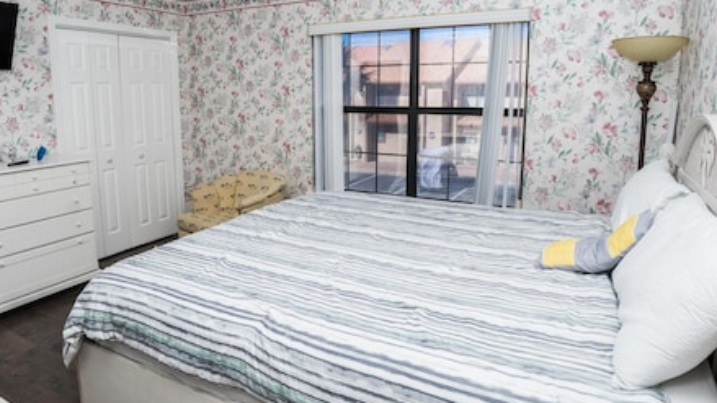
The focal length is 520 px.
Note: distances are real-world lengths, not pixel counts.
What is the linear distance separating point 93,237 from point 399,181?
2.50 meters

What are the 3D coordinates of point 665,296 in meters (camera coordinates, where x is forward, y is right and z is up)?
(1.32, 0.75, -0.23)

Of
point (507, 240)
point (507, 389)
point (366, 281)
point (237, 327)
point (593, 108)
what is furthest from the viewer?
point (593, 108)

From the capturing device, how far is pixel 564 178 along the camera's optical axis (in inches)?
147

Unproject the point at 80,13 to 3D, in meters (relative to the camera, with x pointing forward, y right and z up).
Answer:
(3.99, -2.21, 1.50)

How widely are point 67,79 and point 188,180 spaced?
5.17ft

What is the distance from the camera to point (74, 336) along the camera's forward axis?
1.95 m

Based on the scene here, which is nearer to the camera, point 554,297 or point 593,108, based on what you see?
point 554,297

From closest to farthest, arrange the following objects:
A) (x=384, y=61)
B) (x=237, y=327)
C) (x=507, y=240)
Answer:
(x=237, y=327) < (x=507, y=240) < (x=384, y=61)

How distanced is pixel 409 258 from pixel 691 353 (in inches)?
44.0

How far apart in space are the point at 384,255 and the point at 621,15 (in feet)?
7.96

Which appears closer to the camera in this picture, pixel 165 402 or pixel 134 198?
pixel 165 402

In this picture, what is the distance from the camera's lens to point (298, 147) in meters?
4.65

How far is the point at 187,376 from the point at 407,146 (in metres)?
2.98

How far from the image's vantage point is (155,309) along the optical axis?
178cm

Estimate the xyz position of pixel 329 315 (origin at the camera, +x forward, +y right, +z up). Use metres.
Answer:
(1.64, -0.10, -0.36)

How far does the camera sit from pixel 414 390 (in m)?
1.37

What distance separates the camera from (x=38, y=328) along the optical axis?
123 inches

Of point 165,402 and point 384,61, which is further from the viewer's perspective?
point 384,61

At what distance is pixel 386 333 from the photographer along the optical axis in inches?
60.4

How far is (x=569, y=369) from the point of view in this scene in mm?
1354

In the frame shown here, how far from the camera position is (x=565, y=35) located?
11.7ft

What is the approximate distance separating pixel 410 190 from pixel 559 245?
2321 millimetres
